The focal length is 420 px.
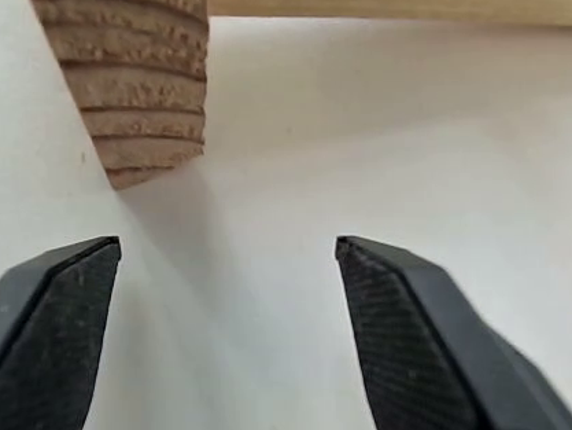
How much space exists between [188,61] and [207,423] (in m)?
0.082

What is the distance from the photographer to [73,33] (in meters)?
0.071

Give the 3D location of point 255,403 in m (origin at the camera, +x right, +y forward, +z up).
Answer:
(-0.007, 0.101, -0.046)

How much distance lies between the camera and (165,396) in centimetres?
9.6

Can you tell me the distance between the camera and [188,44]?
82mm

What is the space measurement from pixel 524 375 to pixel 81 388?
0.074 meters

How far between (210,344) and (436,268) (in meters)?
0.059

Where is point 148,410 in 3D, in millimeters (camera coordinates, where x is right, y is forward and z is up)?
(-32, 94, -46)

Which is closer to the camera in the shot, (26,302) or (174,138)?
(26,302)

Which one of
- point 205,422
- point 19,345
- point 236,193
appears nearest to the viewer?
point 19,345

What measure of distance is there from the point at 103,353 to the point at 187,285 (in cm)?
2.6

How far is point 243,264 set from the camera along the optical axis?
4.55 inches

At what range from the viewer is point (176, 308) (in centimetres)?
10.6

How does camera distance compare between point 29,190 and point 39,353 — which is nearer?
point 39,353

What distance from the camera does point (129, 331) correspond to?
3.95 inches

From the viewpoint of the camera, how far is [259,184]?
0.129 m

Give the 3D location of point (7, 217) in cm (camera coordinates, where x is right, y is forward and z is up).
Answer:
(-7.3, 10.3, -0.1)

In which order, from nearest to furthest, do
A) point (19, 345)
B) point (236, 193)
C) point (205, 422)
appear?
point (19, 345) < point (205, 422) < point (236, 193)

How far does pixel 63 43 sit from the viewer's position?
7.2cm

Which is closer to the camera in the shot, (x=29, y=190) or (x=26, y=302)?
(x=26, y=302)

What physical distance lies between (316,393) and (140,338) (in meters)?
0.047

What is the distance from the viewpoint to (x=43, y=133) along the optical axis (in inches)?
4.52
